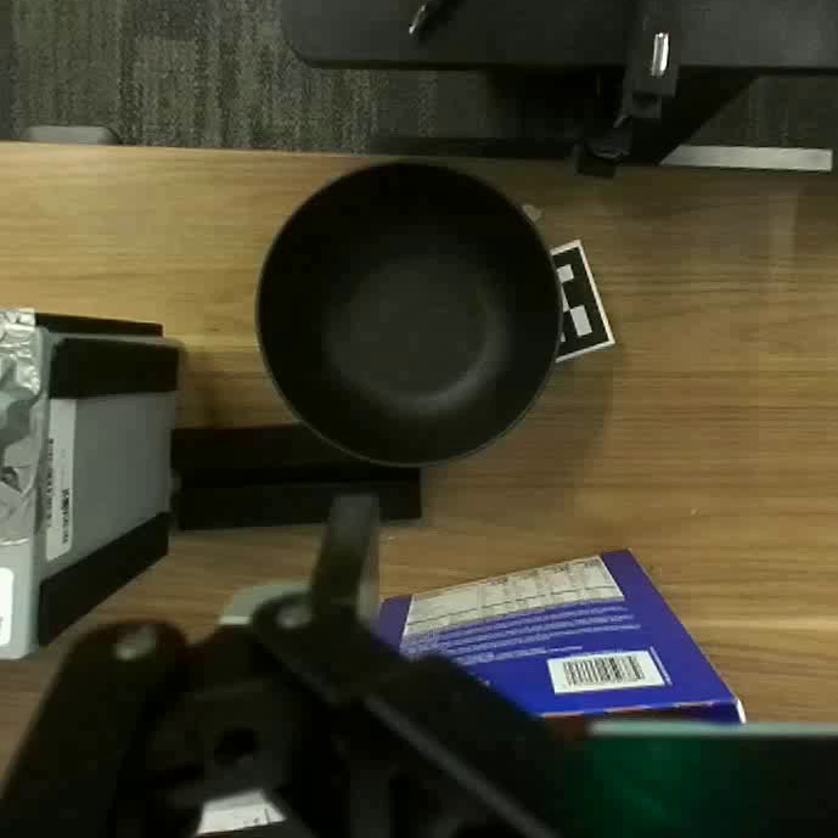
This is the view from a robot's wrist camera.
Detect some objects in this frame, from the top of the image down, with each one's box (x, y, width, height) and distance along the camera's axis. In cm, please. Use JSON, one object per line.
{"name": "black bowl", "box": [257, 163, 304, 303], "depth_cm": 56.2}
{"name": "white paper", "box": [41, 399, 34, 162], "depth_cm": 39.4}
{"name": "black plastic bar", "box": [173, 426, 249, 104], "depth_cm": 56.5}
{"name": "blue cardboard box", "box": [377, 550, 367, 174], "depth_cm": 43.8}

